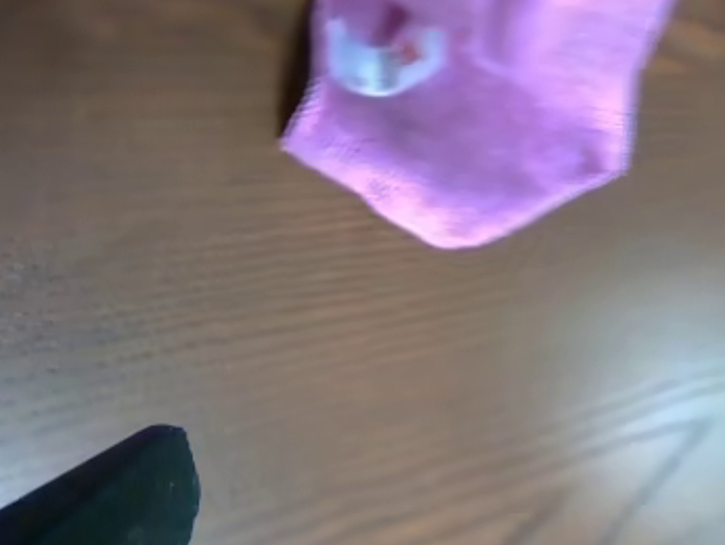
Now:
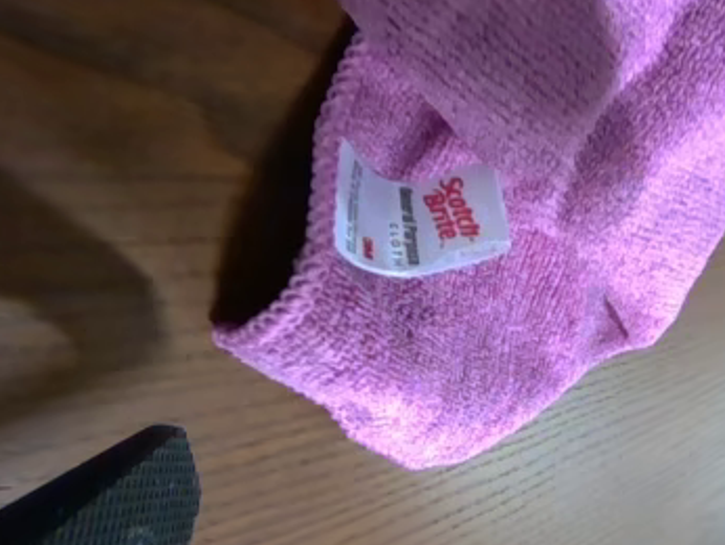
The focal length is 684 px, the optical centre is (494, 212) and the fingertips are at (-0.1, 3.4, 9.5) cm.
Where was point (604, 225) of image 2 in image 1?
[516, 51]
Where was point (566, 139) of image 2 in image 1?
out of view
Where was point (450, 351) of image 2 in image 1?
[436, 151]
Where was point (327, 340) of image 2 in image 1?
[342, 127]
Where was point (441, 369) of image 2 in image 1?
[429, 161]
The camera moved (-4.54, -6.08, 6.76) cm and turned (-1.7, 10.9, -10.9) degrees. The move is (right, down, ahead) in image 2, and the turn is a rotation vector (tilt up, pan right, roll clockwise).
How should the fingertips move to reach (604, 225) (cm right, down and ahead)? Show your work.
In image 1: (516, 51)
Lens distortion: small
With the camera's turn undone = (516, 51) rotated by (1.7, -10.9, 10.9) degrees = (418, 23)
Disparity in y = 23 - 225 = -202 px
Pixels from centre = 23 - 212 = -189 px
Depth = (focal length * move down - pixels from centre * move ahead) / disparity = (684 * (-6.08) - (-189) * 6.76) / (-202) = (-4158.72 - (-1277.64)) / (-202) = -2881.08 / (-202) = 14.3 cm
Right of the camera = (x - centre x) * depth / focal length = (604 - 494) * 14.3 / 684 = 2.3 cm
Down from the camera = (y - centre y) * depth / focal length = (225 - 212) * 14.3 / 684 = 0.3 cm
From the fingertips = (right, down, depth) - fingertips = (2.3, 0.3, 14.3) - (-0.1, 3.4, 9.5) = (2.4, -3.1, 4.8) cm
Is that point where the fingertips would close? no
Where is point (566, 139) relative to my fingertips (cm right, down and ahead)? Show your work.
In image 1: out of view, so can't triangulate
Estimated depth ~ 13.0 cm
Right of the camera = (x - centre x) * depth / focal length = (566 - 494) * 13.0 / 684 = 1.4 cm
Down from the camera = (y - centre y) * depth / focal length = (139 - 212) * 13.0 / 684 = -1.4 cm
From the fingertips = (right, down, depth) - fingertips = (1.4, -1.4, 13.0) - (-0.1, 3.4, 9.5) = (1.5, -4.8, 3.5) cm
Is that point where the fingertips would close? no
